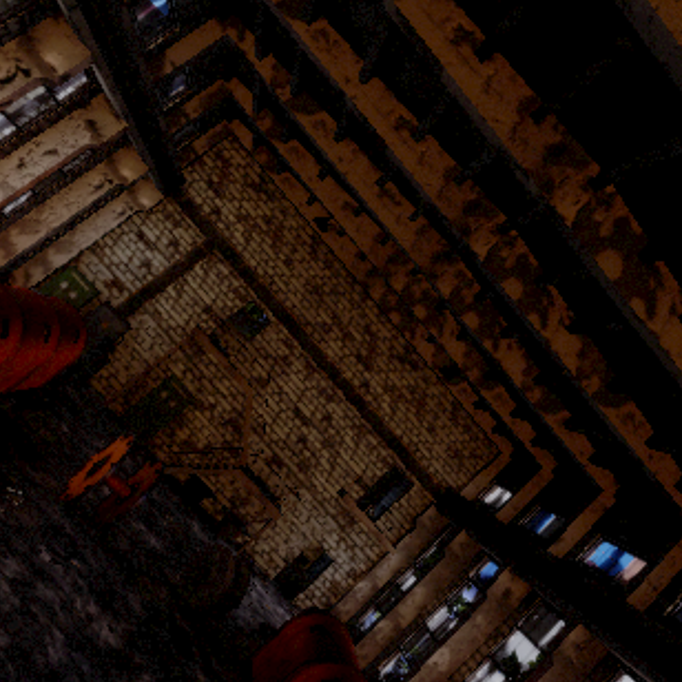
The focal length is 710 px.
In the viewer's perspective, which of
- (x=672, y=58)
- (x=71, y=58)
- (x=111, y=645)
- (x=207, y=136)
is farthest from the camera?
(x=207, y=136)

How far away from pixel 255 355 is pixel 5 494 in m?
15.1

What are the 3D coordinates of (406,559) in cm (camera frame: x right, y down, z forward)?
(278, 874, 2887)

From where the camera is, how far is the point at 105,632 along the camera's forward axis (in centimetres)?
1373

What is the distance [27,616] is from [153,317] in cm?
1763

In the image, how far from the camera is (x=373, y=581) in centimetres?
2870

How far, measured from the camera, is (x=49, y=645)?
37.5ft

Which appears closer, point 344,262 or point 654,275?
point 654,275

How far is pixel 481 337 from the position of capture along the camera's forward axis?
20.3m

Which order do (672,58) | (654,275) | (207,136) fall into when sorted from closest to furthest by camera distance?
(672,58) < (654,275) < (207,136)

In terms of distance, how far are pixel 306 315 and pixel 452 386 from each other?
6664mm

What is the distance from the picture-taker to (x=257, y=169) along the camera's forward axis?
2881cm

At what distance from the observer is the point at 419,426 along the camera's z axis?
29.4 m

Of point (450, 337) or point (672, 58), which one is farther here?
point (450, 337)

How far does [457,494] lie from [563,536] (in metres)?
7.66

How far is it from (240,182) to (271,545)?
14.3 metres

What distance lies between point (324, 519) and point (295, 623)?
1047cm

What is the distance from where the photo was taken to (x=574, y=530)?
20.6 metres

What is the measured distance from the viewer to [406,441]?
2936cm

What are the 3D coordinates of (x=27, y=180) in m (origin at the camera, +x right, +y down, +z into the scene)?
(-7.65, -4.06, 18.93)

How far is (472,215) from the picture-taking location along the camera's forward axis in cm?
1569

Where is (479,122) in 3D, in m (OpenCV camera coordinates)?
(2.31, -3.61, 11.33)

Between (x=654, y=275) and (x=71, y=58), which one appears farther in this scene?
(x=71, y=58)
